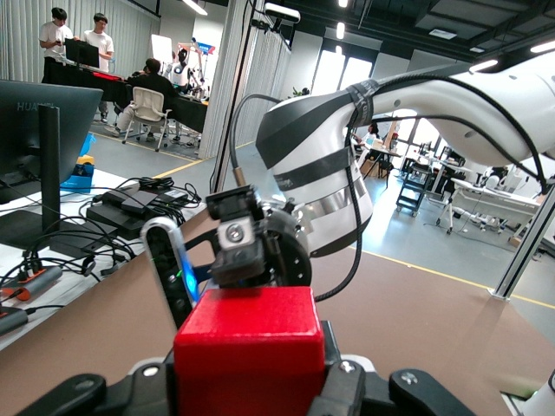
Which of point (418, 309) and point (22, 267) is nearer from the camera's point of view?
point (22, 267)

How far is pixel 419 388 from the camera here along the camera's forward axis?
101 millimetres

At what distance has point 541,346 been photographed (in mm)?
1025

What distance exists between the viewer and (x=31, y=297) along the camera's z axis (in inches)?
26.92

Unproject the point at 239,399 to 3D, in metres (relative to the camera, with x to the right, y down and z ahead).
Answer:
(-0.014, 0.065, 0.115)

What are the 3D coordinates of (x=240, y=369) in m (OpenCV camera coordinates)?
(-0.013, 0.053, 0.113)

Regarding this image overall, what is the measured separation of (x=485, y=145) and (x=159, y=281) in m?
0.431

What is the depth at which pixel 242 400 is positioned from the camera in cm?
11.5

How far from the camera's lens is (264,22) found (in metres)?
1.184

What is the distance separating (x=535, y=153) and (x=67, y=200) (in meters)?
1.287

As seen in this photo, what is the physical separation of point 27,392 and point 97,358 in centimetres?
10.3

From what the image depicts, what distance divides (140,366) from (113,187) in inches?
54.99

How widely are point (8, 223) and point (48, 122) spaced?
12.01 inches

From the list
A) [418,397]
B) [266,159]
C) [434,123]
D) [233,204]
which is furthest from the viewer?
[434,123]

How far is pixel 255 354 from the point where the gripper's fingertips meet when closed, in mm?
53

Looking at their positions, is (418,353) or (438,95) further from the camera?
(418,353)

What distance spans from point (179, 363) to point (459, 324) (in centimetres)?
112.1

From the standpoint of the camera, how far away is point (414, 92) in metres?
0.419

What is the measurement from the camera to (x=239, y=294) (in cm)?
14.9

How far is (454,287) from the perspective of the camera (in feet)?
4.246

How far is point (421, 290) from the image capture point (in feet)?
3.891

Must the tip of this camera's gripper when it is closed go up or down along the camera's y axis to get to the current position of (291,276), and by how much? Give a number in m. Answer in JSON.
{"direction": "up", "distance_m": 0.021}

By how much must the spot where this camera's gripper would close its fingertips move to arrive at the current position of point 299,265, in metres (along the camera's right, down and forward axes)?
(0.023, -0.028, 0.049)

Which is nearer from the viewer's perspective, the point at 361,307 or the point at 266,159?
the point at 266,159

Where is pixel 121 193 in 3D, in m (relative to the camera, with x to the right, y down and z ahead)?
(-0.554, -0.063, 1.171)

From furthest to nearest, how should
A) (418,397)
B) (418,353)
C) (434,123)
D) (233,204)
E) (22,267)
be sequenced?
1. (418,353)
2. (22,267)
3. (434,123)
4. (233,204)
5. (418,397)

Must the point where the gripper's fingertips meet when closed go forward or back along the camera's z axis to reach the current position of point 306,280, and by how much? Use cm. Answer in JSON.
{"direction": "forward", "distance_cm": 5.1}
